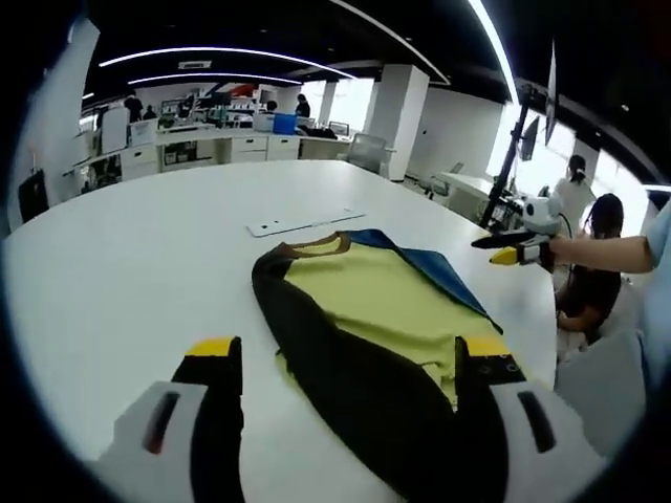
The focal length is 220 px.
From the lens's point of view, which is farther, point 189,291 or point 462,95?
point 462,95

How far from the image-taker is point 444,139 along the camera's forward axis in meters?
4.218

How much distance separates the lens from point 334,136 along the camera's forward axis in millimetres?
2652

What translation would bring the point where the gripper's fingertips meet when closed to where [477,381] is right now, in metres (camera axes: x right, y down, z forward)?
(0.054, 0.003, -0.061)

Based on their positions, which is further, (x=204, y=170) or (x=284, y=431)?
(x=204, y=170)

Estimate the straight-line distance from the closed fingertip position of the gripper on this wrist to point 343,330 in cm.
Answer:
12.8

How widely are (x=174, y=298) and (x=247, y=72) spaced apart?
6979 millimetres

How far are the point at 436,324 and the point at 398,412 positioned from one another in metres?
0.147

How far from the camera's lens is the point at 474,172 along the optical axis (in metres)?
3.997

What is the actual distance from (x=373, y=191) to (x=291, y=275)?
562mm

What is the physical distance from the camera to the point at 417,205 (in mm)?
752

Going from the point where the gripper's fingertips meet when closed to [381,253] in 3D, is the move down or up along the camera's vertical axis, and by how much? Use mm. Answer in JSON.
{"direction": "up", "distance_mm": 39}

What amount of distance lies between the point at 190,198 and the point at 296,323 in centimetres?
47.0

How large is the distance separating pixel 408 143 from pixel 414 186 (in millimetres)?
925

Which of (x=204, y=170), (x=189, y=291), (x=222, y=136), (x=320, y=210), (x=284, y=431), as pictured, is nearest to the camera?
(x=284, y=431)

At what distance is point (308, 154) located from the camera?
273.5 centimetres

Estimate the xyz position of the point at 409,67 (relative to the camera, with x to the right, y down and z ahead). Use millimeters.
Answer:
(1227, -3468, 3103)

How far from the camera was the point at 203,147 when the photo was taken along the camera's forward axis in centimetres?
345.4

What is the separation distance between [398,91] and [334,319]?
4556 mm

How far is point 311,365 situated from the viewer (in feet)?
0.630

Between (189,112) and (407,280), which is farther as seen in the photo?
(189,112)

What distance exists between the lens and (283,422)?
0.144 m

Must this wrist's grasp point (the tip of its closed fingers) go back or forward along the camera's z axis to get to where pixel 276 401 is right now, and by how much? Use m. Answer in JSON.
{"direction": "forward", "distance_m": 0.036}

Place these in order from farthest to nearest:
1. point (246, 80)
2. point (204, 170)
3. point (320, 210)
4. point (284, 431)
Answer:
point (246, 80) > point (204, 170) > point (320, 210) > point (284, 431)

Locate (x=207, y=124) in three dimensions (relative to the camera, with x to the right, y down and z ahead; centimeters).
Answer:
(-319.8, -282.2, 376.6)

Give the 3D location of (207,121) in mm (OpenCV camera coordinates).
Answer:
(-3366, -3046, 3929)

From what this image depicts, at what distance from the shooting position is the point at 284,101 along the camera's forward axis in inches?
229.26
